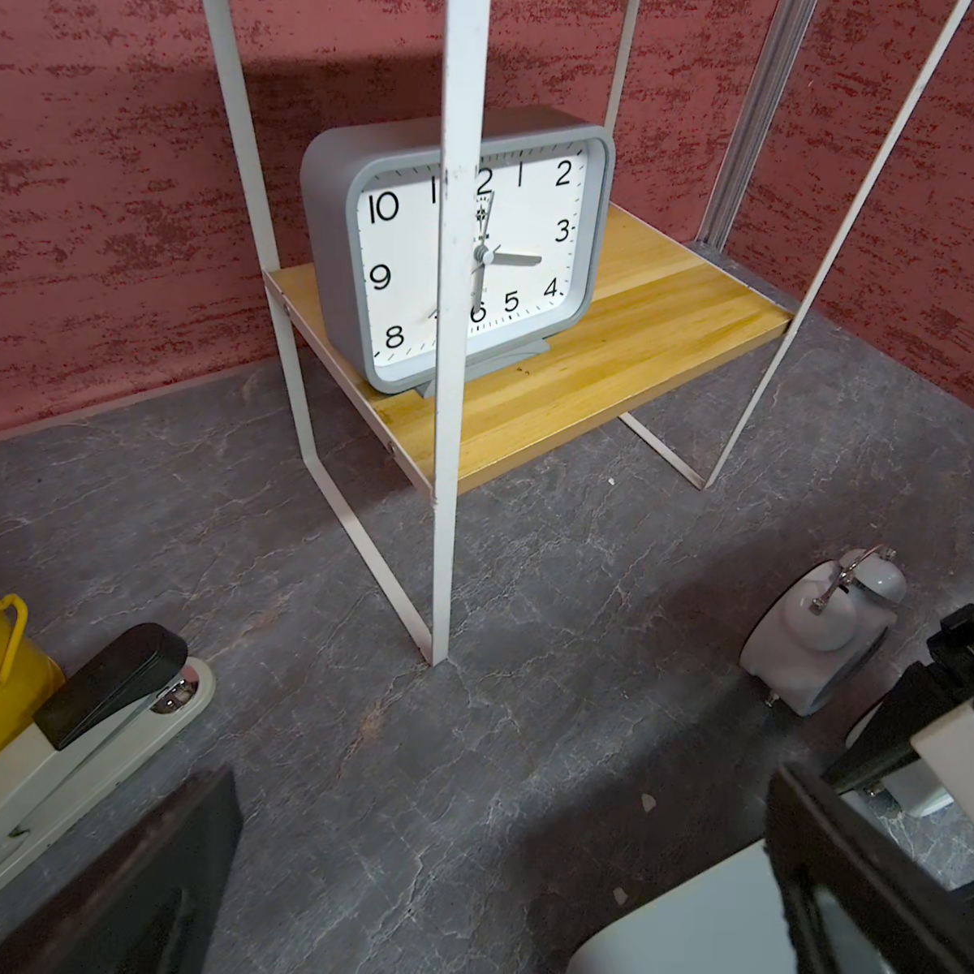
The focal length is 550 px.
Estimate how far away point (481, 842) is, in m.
0.297
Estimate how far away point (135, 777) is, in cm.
29.9
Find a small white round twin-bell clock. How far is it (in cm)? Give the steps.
Location: (820, 633)
Endpoints: (767, 685), (894, 562)
Size in the image = √((894 - 767)² + (685 - 562)²) = 177 px
Physical size ≈ 10.0 cm
Distance = focal length · physical size / size in the image = 550 · 10.0 / 177 = 31.1 cm
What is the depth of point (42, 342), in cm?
44.9
